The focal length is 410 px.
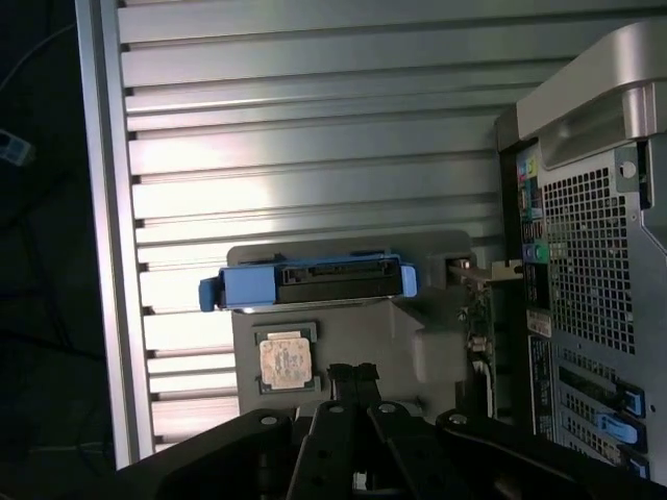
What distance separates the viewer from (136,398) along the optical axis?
0.373 meters

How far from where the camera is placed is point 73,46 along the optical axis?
1174 millimetres

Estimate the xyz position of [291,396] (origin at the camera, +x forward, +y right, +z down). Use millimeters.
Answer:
(357, -36, 123)

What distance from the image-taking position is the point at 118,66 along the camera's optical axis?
367 millimetres

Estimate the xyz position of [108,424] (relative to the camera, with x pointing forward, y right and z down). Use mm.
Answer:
(1197, -659, 500)

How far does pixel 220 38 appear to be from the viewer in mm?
367

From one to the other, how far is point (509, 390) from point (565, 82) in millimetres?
262

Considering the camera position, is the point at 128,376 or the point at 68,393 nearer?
the point at 128,376

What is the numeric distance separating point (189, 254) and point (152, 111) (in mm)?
134

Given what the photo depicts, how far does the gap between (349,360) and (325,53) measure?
10.88 inches

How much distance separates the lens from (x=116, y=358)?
37.1cm

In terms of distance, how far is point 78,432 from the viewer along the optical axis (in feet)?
3.948

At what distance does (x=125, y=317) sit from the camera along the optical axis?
0.374 meters

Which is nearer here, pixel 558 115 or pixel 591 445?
pixel 558 115

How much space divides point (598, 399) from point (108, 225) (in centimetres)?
42.4

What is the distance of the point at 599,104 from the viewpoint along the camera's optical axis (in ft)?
0.773

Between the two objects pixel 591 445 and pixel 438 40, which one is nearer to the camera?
pixel 591 445

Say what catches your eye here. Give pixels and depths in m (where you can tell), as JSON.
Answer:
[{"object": "CPU chip", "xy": [283, 361], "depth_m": 0.352}, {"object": "tray", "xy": [400, 344]}]
